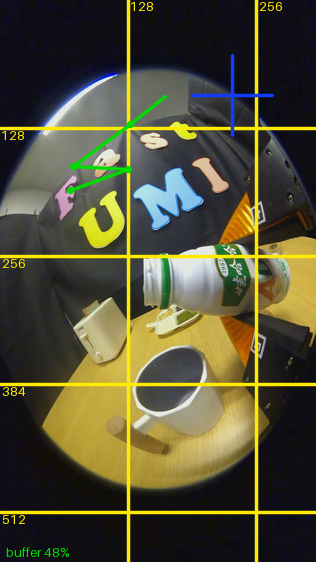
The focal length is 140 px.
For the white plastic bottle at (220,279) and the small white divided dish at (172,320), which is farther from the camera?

The small white divided dish

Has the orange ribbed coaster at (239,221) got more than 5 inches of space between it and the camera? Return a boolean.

False

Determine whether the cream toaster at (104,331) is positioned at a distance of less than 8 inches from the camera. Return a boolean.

False

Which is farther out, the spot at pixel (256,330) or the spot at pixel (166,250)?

The spot at pixel (166,250)

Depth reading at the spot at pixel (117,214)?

31.3 inches

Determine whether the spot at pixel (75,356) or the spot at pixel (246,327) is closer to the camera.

The spot at pixel (246,327)

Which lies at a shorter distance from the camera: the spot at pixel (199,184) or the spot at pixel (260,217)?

The spot at pixel (260,217)

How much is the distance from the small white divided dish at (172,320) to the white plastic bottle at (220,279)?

16.0 inches

